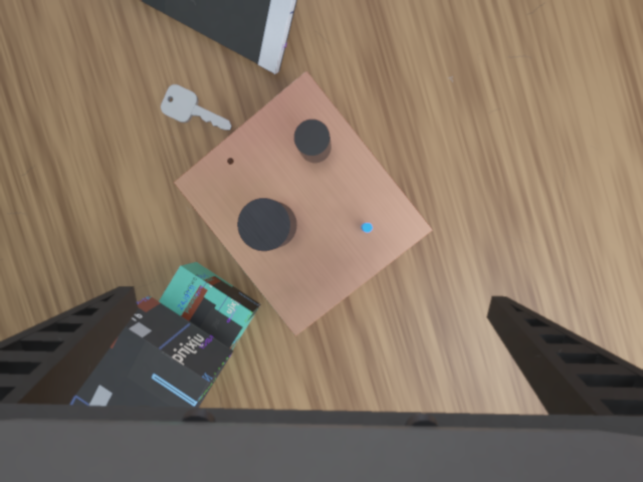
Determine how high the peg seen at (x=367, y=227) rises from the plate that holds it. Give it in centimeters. About 2.1cm
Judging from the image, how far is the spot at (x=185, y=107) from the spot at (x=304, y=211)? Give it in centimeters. About 10.7cm
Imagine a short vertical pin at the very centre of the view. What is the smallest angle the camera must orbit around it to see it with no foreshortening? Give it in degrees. About 86°
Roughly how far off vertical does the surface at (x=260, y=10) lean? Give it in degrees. About 48°
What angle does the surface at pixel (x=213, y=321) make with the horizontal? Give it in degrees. About 0°
